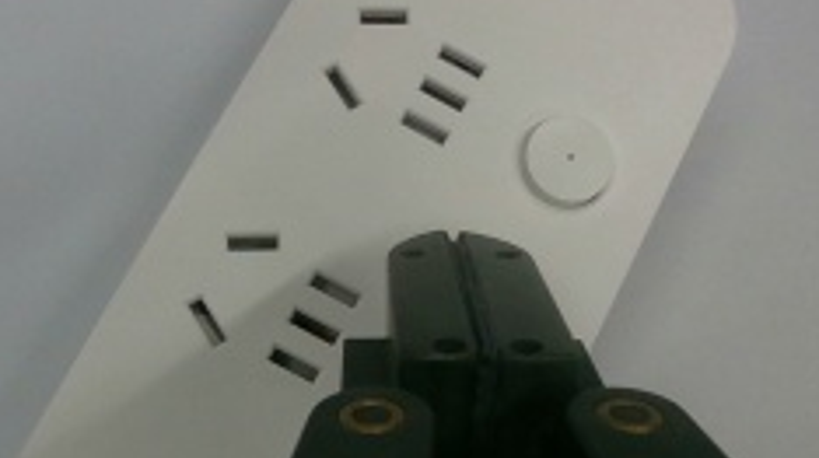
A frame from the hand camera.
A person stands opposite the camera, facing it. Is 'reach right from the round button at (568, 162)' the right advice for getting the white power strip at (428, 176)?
yes
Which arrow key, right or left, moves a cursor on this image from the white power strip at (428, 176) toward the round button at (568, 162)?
right
